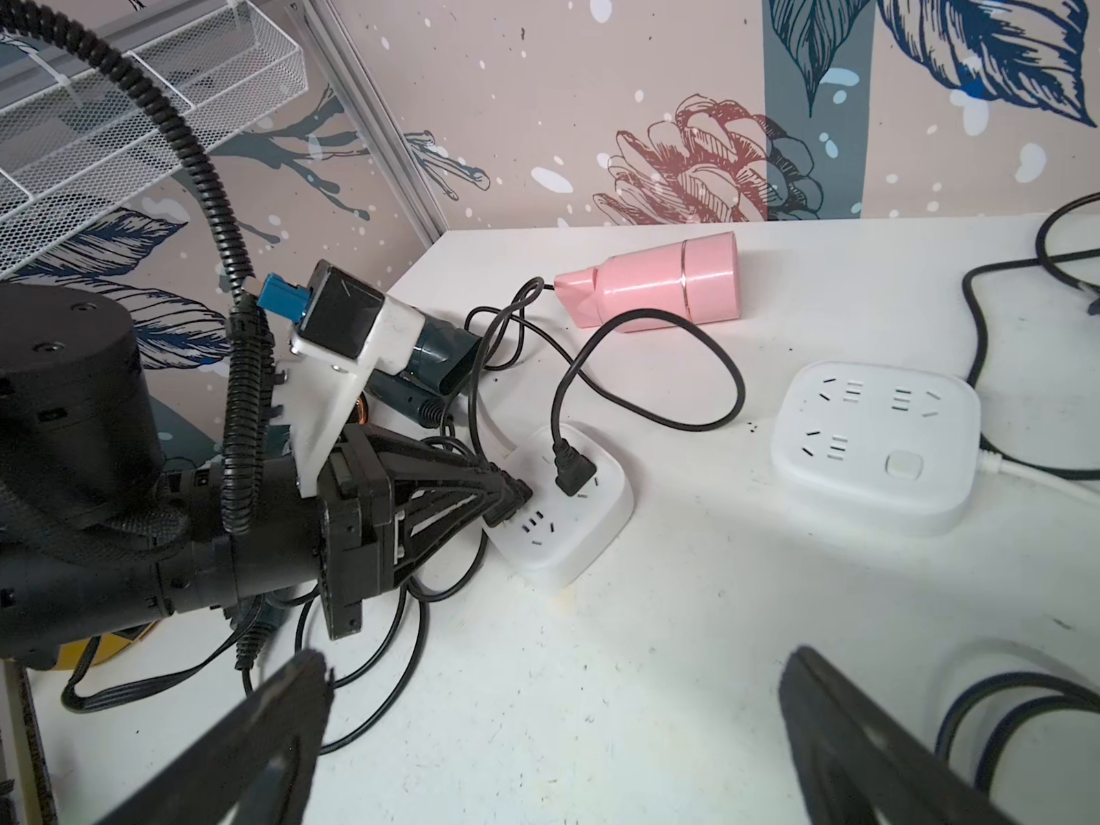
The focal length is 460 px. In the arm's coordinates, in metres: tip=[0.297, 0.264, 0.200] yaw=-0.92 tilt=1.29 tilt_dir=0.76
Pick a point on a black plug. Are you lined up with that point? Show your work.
Black plug: pixel (575, 468)
Where the gripper would land if lowered vertically: (699, 815)
Error right in the image: about -0.041 m
Error up in the image: about 0.167 m
Image right, in the arm's axes = (cos(yaw), sin(yaw)) = (cos(-0.92), sin(-0.92)) = (0.606, -0.796)
Image up, in the arm's axes = (-sin(yaw), cos(yaw)) = (0.796, 0.606)
Move = error right * image right + error up * image up = -0.041 * (0.606, -0.796) + 0.167 * (0.796, 0.606) = (0.108, 0.134) m
Goal = tip + move = (0.297, 0.264) + (0.108, 0.134) = (0.405, 0.398) m
Length of the move = sqrt(0.108^2 + 0.134^2) = 0.172 m
Lined up (within 0.02 m)? 0.172 >= 0.02, so no
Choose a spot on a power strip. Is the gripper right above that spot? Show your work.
Power strip: pixel (561, 531)
Where the gripper would land if lowered vertically: (699, 815)
Error right in the image: about -0.056 m
Error up in the image: about 0.132 m
Image right, in the arm's axes = (cos(yaw), sin(yaw)) = (cos(-0.92), sin(-0.92)) = (0.606, -0.796)
Image up, in the arm's axes = (-sin(yaw), cos(yaw)) = (0.796, 0.606)
Move = error right * image right + error up * image up = -0.056 * (0.606, -0.796) + 0.132 * (0.796, 0.606) = (0.071, 0.125) m
Goal = tip + move = (0.297, 0.264) + (0.071, 0.125) = (0.368, 0.389) m
Length of the move = sqrt(0.071^2 + 0.125^2) = 0.144 m
Lined up (within 0.02 m)? 0.144 >= 0.02, so no
